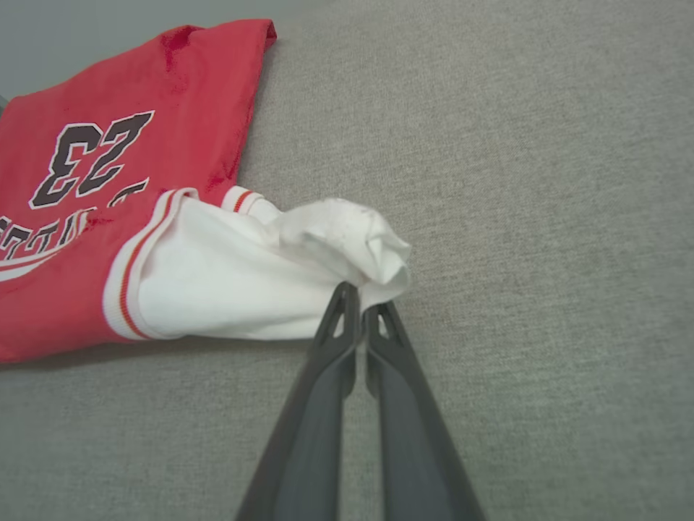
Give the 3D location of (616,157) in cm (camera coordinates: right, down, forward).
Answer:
(10.9, -4.2, 14.1)

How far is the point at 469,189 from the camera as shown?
154 mm

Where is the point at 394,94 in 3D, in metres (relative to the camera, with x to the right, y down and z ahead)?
(0.027, -0.094, 0.201)

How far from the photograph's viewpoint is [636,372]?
0.107 metres

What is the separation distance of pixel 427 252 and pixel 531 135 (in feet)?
0.242

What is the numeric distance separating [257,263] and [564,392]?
111 millimetres

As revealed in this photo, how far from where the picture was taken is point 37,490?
0.516ft

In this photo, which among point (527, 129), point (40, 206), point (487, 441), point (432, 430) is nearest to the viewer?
point (432, 430)

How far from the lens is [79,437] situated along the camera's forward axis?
161 millimetres

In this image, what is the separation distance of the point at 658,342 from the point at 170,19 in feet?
2.276

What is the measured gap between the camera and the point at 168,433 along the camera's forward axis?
0.148m

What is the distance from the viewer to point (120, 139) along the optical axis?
26.2 cm

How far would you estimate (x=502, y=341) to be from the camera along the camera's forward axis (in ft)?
0.402

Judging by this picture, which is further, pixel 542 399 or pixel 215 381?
pixel 215 381

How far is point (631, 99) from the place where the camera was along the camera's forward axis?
153mm

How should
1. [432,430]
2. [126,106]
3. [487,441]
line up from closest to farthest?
[432,430] → [487,441] → [126,106]

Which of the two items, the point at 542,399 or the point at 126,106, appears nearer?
the point at 542,399

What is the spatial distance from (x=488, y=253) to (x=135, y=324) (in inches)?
5.58

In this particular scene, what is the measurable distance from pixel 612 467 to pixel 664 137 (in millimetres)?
128

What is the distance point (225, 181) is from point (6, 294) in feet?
0.427

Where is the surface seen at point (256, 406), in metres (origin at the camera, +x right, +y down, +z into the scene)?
(-0.036, 0.058, 0.140)

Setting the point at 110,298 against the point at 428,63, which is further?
the point at 428,63

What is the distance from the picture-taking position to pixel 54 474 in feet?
0.517
